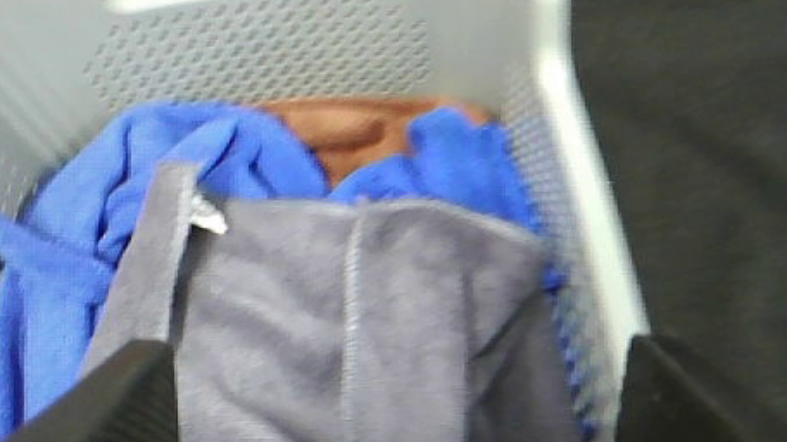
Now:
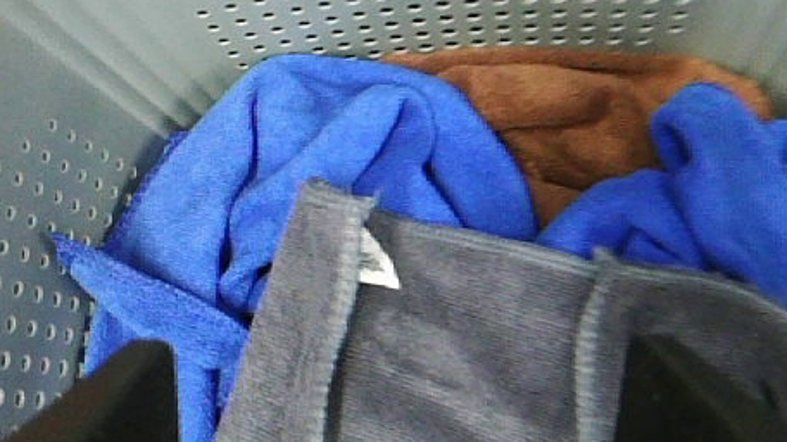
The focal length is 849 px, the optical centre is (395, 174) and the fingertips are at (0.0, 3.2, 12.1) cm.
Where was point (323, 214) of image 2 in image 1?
[168, 177]
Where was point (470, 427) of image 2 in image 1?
[275, 323]
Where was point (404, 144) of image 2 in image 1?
[236, 154]
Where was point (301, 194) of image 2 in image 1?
[155, 174]
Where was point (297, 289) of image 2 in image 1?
[152, 238]
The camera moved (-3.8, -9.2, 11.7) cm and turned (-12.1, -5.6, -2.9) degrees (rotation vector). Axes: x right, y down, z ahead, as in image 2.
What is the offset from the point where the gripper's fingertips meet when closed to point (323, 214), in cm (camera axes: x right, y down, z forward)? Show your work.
Match in image 1: (168, 177)
Lens distortion: small
Corrected for the turn = (168, 177) rotated by (12.1, 5.6, 2.9) degrees = (256, -13)
Shift in y = -13 − 214 = -227 px
Pixels from centre = -13 − 174 = -187 px
Depth = (focal length × move down − pixels from centre × move ahead) / shift = (849 × (-9.2) − (-187) × 11.7) / (-227) = (-7810.8 − (-2187.9)) / (-227) = -5622.9 / (-227) = 24.8 cm
Right of the camera = (x − centre x) × depth / focal length = (323 − 395) × 24.8 / 849 = -2.1 cm
Down from the camera = (y − centre y) × depth / focal length = (214 − 174) × 24.8 / 849 = 1.2 cm
From the fingertips = (right, down, depth) − fingertips = (-2.1, 1.2, 24.8) − (0.0, 3.2, 12.1) = (-2.1, -2.0, 12.7) cm
Would the fingertips close on that exact spot? no
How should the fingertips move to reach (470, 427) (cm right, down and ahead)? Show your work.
Match in image 1: (275, 323)
Lens distortion: small
Corrected for the turn = (275, 323) rotated by (12.1, 5.6, 2.9) degrees = (357, 138)
Shift in y = 138 − 427 = -289 px
Pixels from centre = 138 − 174 = -36 px
Depth = (focal length × move down − pixels from centre × move ahead) / shift = (849 × (-9.2) − (-36) × 11.7) / (-289) = (-7810.8 − (-421.2)) / (-289) = -7389.6 / (-289) = 25.6 cm
Right of the camera = (x − centre x) × depth / focal length = (470 − 395) × 25.6 / 849 = 2.3 cm
Down from the camera = (y − centre y) × depth / focal length = (427 − 174) × 25.6 / 849 = 7.6 cm
From the fingertips = (right, down, depth) − fingertips = (2.3, 7.6, 25.6) − (0.0, 3.2, 12.1) = (2.3, 4.4, 13.5) cm
Would the fingertips close on that exact spot? no
